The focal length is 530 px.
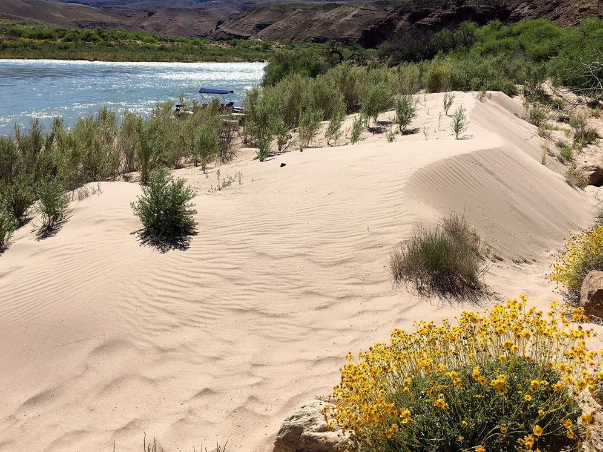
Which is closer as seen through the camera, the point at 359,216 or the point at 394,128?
the point at 359,216

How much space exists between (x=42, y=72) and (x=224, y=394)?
35.5 meters

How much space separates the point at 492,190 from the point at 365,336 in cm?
454

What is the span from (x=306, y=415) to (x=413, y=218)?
12.2 ft

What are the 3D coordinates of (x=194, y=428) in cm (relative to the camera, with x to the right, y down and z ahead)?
(-77, 145, 391)

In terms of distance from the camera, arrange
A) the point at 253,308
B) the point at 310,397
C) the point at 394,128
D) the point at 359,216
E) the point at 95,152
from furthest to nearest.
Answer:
1. the point at 394,128
2. the point at 95,152
3. the point at 359,216
4. the point at 253,308
5. the point at 310,397

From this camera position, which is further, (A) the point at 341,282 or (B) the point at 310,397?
(A) the point at 341,282

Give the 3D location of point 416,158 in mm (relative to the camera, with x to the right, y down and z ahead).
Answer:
(1866, -1095, 8537)

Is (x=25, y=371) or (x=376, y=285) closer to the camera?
(x=25, y=371)

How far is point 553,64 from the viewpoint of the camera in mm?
20473

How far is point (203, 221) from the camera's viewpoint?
277 inches

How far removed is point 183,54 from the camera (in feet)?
195

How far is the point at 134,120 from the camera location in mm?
12943

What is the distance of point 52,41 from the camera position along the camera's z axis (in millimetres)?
59995

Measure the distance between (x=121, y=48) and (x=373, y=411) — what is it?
213 feet

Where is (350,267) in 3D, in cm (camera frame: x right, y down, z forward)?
(56, 46, 598)

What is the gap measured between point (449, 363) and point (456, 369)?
0.07 m

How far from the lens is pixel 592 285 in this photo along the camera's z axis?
4.93m

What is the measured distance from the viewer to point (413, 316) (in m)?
5.08

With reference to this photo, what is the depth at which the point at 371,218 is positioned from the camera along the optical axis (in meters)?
6.84

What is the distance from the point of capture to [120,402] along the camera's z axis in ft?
13.9

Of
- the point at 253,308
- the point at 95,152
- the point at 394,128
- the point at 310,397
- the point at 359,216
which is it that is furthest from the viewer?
the point at 394,128

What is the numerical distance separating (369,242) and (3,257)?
4367 millimetres
